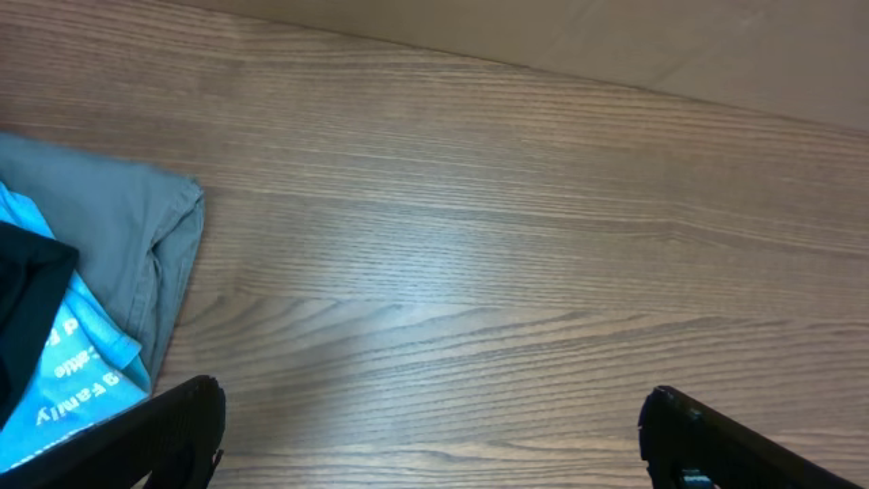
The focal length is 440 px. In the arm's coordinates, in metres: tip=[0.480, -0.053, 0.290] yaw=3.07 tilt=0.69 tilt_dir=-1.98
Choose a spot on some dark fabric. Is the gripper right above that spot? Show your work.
Dark fabric: pixel (37, 260)
Going straight down, the gripper lands at: (341, 347)
Error right in the picture: about -0.172 m
Error up in the picture: about 0.050 m
Picture right, in the arm's axes = (cos(yaw), sin(yaw)) = (cos(3.07), sin(3.07)) = (-0.997, 0.072)
Picture up, in the arm's axes = (-sin(yaw), cos(yaw)) = (-0.072, -0.997)
Move = error right * picture right + error up * picture up = -0.172 * (-0.997, 0.072) + 0.050 * (-0.072, -0.997) = (0.168, -0.062) m
Target = tip + move = (0.480, -0.053) + (0.168, -0.062) = (0.648, -0.115) m
Distance to move = sqrt(0.168^2 + (-0.062)^2) = 0.179 m
Lined up (within 0.02 m)? 0.179 >= 0.02, so no
